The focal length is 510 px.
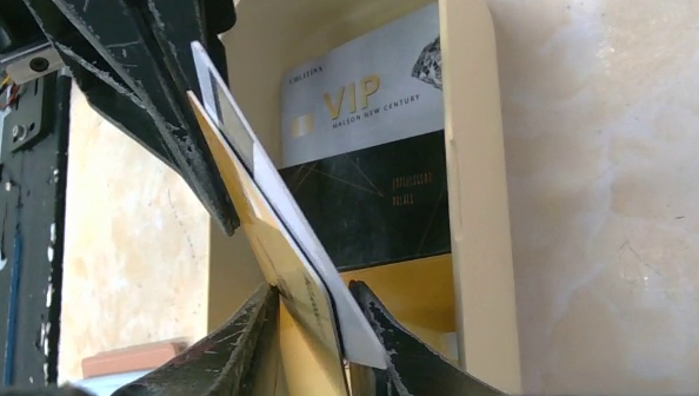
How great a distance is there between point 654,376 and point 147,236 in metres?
0.26

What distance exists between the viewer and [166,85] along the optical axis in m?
0.13

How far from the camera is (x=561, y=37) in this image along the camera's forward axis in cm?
16.2

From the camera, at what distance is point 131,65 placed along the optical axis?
4.92 inches

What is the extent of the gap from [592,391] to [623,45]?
98 mm

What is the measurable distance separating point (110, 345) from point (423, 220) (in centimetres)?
23.4

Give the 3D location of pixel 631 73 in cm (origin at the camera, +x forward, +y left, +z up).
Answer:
(14.8, -7.9, 3.5)

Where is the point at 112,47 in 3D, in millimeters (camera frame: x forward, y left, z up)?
(123, 58, 37)

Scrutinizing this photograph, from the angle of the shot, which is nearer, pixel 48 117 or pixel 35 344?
pixel 35 344

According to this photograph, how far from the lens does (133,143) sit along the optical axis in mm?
320

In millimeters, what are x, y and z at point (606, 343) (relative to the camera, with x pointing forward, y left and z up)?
(140, -70, -40)

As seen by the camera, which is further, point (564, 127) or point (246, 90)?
point (246, 90)

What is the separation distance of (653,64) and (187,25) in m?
0.13

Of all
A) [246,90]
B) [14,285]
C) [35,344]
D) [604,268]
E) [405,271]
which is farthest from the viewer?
[14,285]

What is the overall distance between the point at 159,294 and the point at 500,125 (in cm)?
20.5

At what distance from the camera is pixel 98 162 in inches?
13.60

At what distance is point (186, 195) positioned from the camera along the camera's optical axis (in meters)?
0.27

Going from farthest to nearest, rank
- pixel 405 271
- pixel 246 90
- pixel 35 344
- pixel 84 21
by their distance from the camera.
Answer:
pixel 35 344
pixel 246 90
pixel 405 271
pixel 84 21

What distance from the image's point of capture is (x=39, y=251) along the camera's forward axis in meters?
0.39

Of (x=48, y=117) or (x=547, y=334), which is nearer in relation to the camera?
(x=547, y=334)

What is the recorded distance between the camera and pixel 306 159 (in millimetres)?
203

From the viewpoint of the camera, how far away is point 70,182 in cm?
37.1

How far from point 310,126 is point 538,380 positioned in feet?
0.40
